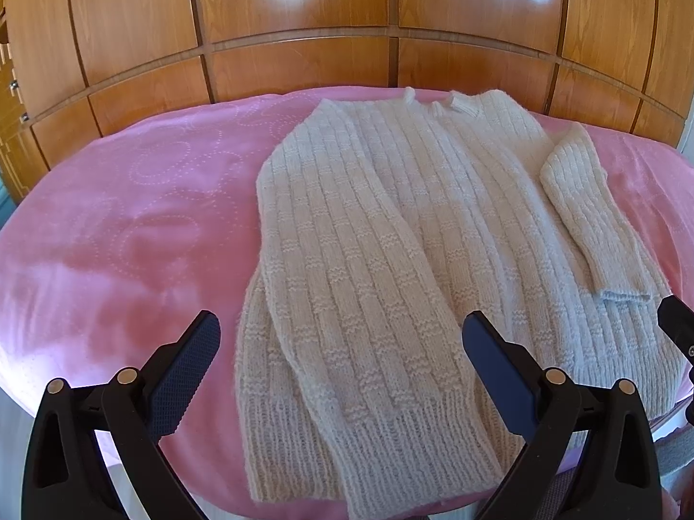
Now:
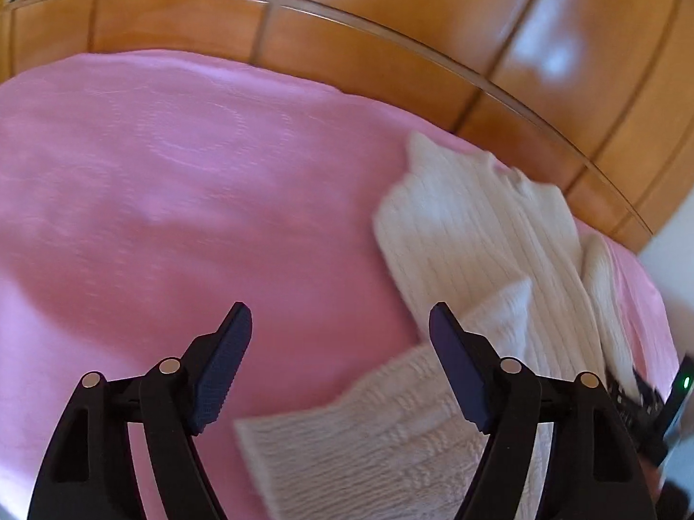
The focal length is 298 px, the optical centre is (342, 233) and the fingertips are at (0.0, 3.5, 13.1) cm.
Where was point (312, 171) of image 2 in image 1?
[228, 160]
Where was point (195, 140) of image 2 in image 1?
[159, 168]
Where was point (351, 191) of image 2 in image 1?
[254, 164]
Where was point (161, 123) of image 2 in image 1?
[141, 166]
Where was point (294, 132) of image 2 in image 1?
[223, 140]
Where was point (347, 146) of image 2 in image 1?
[262, 134]
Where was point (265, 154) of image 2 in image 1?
[200, 160]
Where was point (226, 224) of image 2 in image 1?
[169, 207]
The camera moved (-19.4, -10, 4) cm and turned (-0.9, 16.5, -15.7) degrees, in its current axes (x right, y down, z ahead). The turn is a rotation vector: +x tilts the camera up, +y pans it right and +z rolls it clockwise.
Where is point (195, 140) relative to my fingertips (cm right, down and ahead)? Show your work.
In image 1: (159, 168)
Lens distortion: too large to triangulate
Depth ≈ 25.5 cm
Right of the camera ≈ -14.3 cm
Down from the camera ≈ -9.1 cm
From the fingertips = (right, down, depth) − fingertips = (-14.3, -9.1, 25.5) − (0.0, 3.5, 13.1) = (-14.3, -12.6, 12.4) cm
Would the fingertips close on that exact spot? no
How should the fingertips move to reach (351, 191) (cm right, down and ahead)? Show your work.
In image 1: (254, 164)
Lens distortion: small
Corrected for the turn = (254, 164) rotated by (0.9, -16.5, 15.7) degrees = (177, 113)
Parallax in x = 177 − 351 = -174 px
Pixels from centre = 177 − 342 = -165 px
Depth = (focal length × move right − pixels from centre × move ahead) / parallax = (298 × (-19.4) − (-165) × 4) / (-174) = (-5781.2 − (-660)) / (-174) = -5121.2 / (-174) = 29.4 cm
Right of the camera = (x − centre x) × depth / focal length = (351 − 342) × 29.4 / 298 = 0.9 cm
Down from the camera = (y − centre y) × depth / focal length = (191 − 233) × 29.4 / 298 = -4.1 cm
From the fingertips = (right, down, depth) − fingertips = (0.9, -4.1, 29.4) − (0.0, 3.5, 13.1) = (0.9, -7.6, 16.3) cm
Would the fingertips close on that exact spot? no
